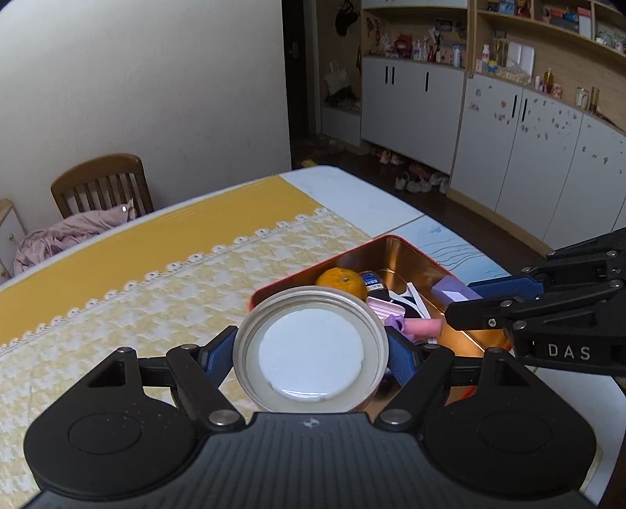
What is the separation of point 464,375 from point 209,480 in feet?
0.277

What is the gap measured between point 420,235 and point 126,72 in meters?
1.112

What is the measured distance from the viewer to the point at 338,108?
2.654 m

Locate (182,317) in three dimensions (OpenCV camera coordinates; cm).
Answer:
(-15.0, 6.7, 31.8)

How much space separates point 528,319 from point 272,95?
1.321 meters

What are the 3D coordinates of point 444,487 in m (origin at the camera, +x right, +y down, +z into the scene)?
(0.024, 0.041, 0.037)

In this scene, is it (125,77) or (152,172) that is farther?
(152,172)

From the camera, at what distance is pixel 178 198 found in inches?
45.74

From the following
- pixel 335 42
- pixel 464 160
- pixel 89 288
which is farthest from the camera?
pixel 335 42

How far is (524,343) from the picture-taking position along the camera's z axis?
10.0 cm

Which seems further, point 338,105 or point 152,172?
point 338,105

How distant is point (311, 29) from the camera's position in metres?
2.293

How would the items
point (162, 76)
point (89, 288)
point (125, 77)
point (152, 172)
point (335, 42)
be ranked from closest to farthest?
point (89, 288), point (125, 77), point (162, 76), point (152, 172), point (335, 42)

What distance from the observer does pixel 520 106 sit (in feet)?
4.025

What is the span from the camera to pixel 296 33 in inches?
91.79

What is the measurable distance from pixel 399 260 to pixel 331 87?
116.52 inches

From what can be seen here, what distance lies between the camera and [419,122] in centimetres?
194.1

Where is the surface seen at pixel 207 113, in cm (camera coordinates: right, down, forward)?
(-42.2, -59.9, 103.7)

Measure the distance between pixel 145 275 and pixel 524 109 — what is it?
195.1 cm

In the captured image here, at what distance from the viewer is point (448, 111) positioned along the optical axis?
1691 mm

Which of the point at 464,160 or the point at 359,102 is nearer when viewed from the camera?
the point at 464,160

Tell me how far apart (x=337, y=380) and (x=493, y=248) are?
182.3cm

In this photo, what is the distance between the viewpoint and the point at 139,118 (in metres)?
0.883
